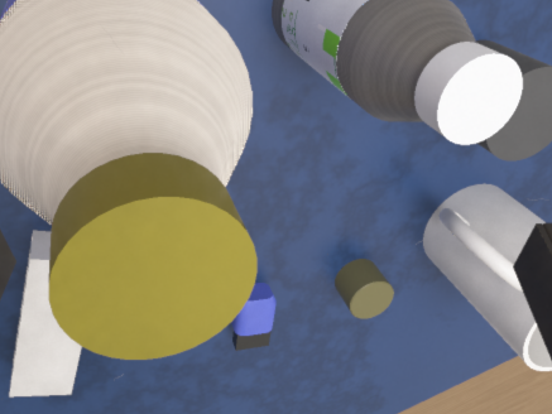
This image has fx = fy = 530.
Depth reading at the cylinder at [533, 109]? No need to be exact. Use a full sentence.
From the viewpoint of this photo, the cylinder at [533, 109] is 286 mm away.

Is it the case that the block at [41, 333] is closer to the camera than the plug at [254, 319]?
Yes

depth of the spot at pixel [286, 92]
No need to be exact. Use a full sentence.
The spot at pixel [286, 92] is at a depth of 289 mm.

Figure out the depth difference between the spot at pixel [296, 78] and the closer bottle at [394, 49]
No need to be exact. Use a full sentence.
Depth-wise, the spot at pixel [296, 78] exceeds the bottle at [394, 49] by 109 mm.

Which is the far one, the spot at pixel [222, 97] or the mug at [475, 277]? Use a full sentence.
Depth comparison of the spot at pixel [222, 97] and the mug at [475, 277]: the farther is the mug at [475, 277].

Which is closer: the spot at pixel [378, 144], the spot at pixel [469, 136]? Use a full sentence.
Out of the spot at pixel [378, 144] and the spot at pixel [469, 136], closest to the camera is the spot at pixel [469, 136].

I'd like the distance from the camera to the spot at pixel [368, 328]. No need to be exact. Use a full sentence.
The distance from the camera to the spot at pixel [368, 328] is 424 mm.

Depth estimate for the spot at pixel [65, 133], please. No need to be exact. Use a full sentence.
Along the camera's viewing axis, the spot at pixel [65, 133] is 89 mm out.

